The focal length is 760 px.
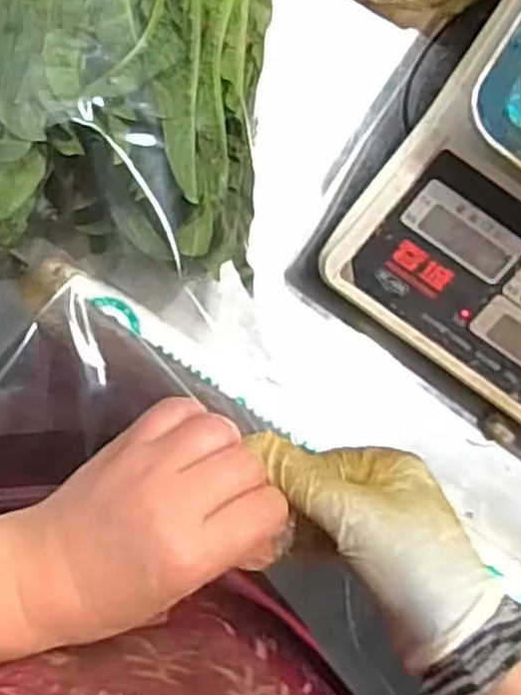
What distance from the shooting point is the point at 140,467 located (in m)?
0.334

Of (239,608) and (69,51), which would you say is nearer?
(69,51)

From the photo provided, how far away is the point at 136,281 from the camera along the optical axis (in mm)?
499

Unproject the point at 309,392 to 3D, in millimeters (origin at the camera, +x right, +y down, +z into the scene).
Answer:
(30, 26, 524)

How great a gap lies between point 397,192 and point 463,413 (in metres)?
0.164

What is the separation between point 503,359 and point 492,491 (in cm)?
9.6

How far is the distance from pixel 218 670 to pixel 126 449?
0.103m

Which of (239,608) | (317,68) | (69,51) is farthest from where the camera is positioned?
(317,68)

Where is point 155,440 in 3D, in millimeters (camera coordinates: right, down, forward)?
(-47, 39, 342)

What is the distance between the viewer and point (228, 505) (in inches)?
13.19

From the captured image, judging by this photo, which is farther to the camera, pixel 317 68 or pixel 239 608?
pixel 317 68

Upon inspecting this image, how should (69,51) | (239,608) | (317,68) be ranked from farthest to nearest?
(317,68) > (239,608) > (69,51)

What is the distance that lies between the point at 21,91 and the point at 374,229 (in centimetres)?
21.1

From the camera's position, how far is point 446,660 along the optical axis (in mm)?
338

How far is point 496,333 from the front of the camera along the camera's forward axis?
46.3 cm

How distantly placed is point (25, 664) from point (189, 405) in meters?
0.121

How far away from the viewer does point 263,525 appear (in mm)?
340

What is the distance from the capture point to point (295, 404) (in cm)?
52.1

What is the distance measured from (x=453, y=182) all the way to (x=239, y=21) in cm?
14.9

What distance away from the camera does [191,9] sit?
368 mm

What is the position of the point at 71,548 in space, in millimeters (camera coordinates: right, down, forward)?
(-80, 81, 330)

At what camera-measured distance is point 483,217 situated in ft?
1.428
